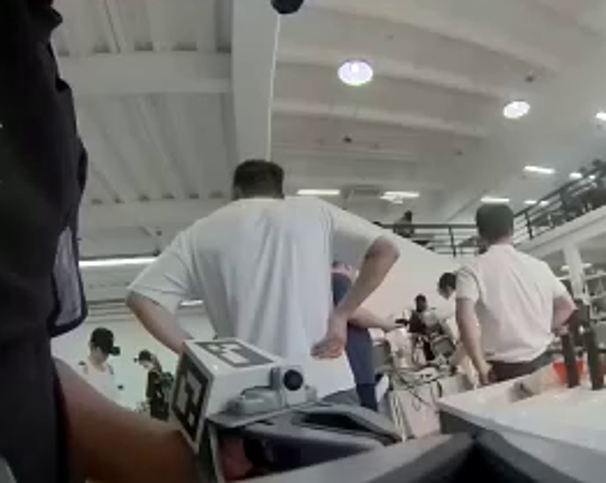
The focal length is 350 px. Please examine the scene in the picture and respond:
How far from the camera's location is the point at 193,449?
0.860 feet

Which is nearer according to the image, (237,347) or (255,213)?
(237,347)

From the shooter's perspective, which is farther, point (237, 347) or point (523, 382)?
point (523, 382)

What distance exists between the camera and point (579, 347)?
75.5cm

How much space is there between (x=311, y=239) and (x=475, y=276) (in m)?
0.684

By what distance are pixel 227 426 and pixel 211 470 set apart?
0.042m

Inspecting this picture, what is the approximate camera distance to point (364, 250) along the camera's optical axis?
3.654 ft

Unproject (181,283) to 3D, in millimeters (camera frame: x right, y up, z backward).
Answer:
(-355, -115, -1092)

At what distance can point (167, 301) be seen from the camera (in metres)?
1.068

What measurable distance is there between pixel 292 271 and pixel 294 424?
2.764ft

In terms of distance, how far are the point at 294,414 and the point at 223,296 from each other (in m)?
0.856

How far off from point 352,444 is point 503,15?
4.795m

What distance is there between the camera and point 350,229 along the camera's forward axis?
1.128 meters

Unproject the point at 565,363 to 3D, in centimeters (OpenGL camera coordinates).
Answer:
(72.7, -36.9, -77.3)

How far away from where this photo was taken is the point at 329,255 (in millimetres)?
1155

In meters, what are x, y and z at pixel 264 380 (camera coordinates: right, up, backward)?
(-0.036, -0.111, -0.292)

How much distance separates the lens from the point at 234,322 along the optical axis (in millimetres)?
1071

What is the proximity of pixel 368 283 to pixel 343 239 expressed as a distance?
0.528 ft

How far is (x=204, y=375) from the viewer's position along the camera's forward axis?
26.4cm

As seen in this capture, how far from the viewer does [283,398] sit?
0.278 meters
